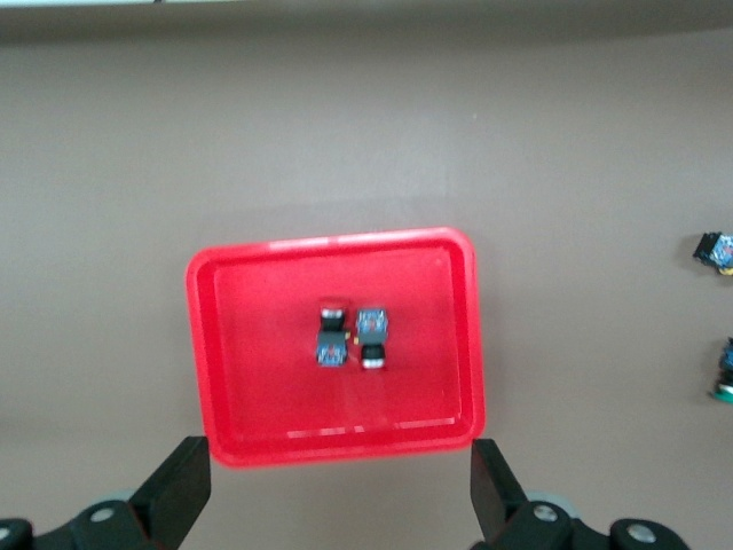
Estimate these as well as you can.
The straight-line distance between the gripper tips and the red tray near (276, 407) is 41.6 cm.
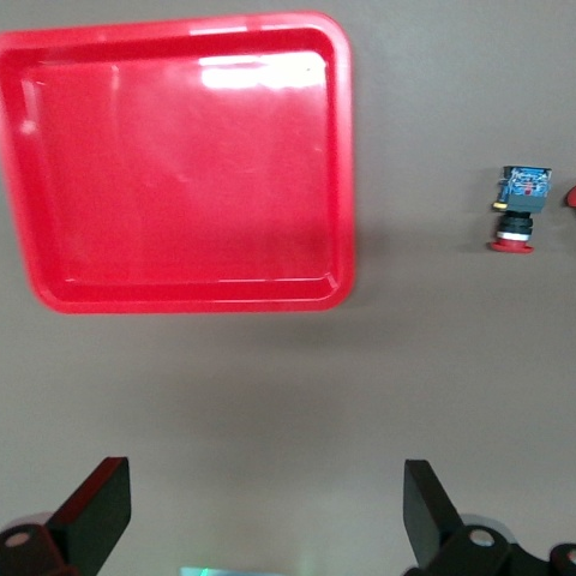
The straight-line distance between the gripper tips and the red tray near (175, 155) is 36.5 cm.
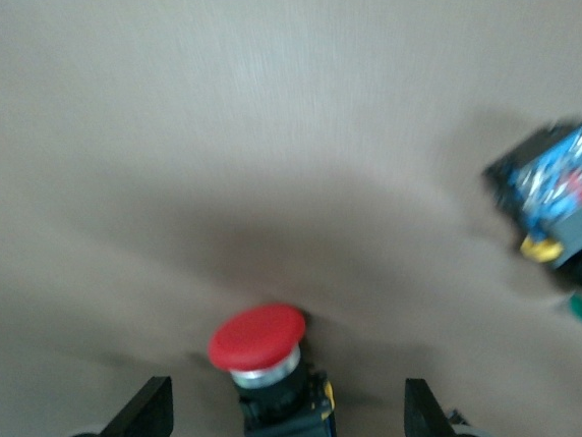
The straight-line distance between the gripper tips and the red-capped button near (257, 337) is 2.7 cm.
